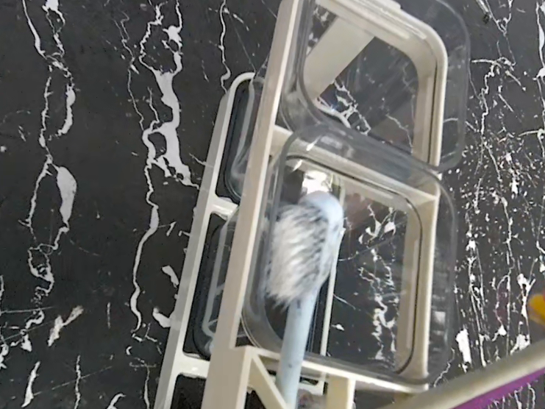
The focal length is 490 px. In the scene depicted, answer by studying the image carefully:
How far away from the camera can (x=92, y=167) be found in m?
0.251

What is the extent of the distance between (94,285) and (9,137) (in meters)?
0.077

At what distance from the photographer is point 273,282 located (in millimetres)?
166

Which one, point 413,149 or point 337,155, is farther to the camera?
point 413,149

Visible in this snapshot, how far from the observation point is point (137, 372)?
0.754 feet

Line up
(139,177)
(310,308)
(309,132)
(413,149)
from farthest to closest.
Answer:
1. (139,177)
2. (413,149)
3. (309,132)
4. (310,308)

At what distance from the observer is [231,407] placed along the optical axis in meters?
0.151

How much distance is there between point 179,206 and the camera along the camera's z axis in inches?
10.38

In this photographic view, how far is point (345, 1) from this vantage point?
0.228 m

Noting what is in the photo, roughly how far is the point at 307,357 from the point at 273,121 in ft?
0.264

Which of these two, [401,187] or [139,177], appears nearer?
[401,187]

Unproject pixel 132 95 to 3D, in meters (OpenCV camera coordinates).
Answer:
(-0.075, -0.053, 0.272)

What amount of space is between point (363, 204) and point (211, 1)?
0.172 m

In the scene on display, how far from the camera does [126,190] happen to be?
25.5cm

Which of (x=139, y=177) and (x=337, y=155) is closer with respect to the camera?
(x=337, y=155)

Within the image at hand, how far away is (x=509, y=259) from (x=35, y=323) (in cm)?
30.6

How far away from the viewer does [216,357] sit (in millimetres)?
166

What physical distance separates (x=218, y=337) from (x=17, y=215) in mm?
123

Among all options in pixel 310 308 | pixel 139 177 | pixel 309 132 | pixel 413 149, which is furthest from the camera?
pixel 139 177

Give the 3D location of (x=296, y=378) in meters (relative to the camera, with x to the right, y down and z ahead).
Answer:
(0.008, 0.054, 0.158)

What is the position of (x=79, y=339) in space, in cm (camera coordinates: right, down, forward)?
(-9.0, 6.0, 22.4)

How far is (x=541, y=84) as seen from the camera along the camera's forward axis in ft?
1.387

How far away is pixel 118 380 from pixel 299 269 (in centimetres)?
11.5
